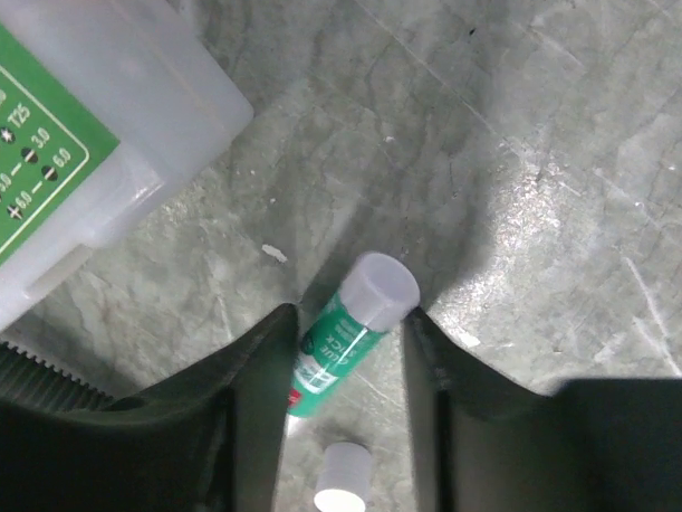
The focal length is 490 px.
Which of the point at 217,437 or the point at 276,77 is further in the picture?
the point at 276,77

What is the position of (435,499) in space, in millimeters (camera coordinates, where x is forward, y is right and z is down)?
(78, 16, 40)

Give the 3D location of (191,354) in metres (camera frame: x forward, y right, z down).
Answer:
(0.181, -0.054, 0.036)

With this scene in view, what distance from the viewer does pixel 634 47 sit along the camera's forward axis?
10.0 centimetres

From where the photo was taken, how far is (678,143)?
0.358ft

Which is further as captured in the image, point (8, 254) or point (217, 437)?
point (8, 254)

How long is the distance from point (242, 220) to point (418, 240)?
5.1 cm

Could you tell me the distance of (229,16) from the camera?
0.371 feet

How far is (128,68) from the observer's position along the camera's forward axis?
0.08 meters

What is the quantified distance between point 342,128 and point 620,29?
6.6 cm

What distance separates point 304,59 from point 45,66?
55mm

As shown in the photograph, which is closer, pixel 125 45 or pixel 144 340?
pixel 125 45

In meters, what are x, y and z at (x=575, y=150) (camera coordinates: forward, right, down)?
(0.115, 0.057, -0.026)

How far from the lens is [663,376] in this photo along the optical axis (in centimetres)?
14.7

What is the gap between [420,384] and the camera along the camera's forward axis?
0.10 meters

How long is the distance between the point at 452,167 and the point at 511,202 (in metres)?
0.02

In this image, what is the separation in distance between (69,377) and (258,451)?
12.0cm

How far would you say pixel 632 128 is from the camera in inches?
4.30

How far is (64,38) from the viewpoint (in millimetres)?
79

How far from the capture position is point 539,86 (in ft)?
0.36

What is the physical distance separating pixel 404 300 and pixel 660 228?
7.0 centimetres

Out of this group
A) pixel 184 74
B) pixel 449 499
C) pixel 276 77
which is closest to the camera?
pixel 449 499

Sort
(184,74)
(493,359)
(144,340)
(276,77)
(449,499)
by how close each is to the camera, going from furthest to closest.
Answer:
(144,340) > (493,359) > (276,77) > (184,74) > (449,499)
